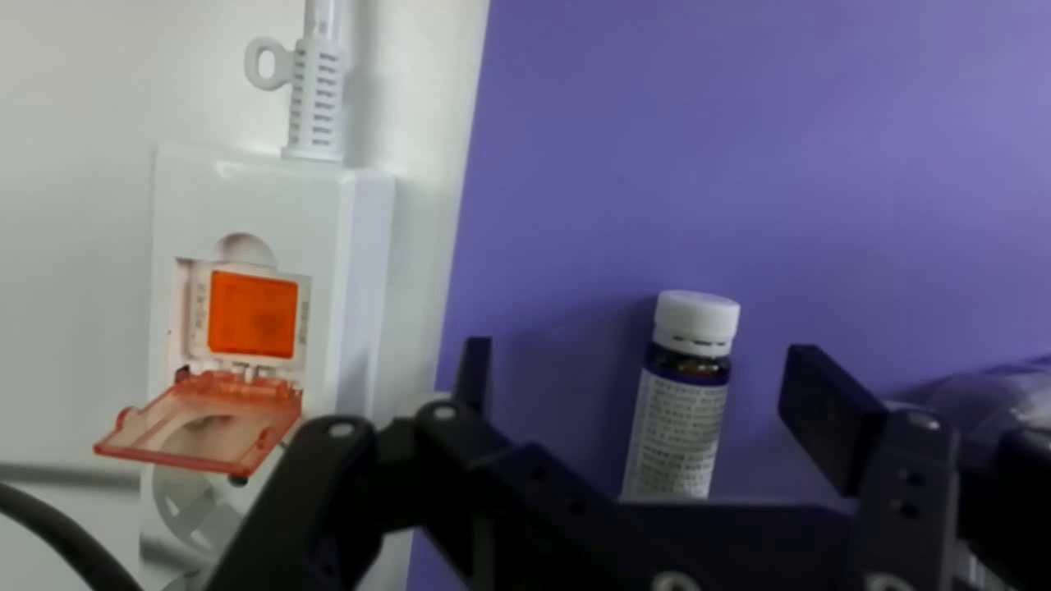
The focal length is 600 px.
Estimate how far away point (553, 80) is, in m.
0.168
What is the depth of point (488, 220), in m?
0.177
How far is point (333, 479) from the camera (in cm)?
9.7
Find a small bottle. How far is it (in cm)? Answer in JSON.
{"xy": [680, 405], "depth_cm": 16.2}
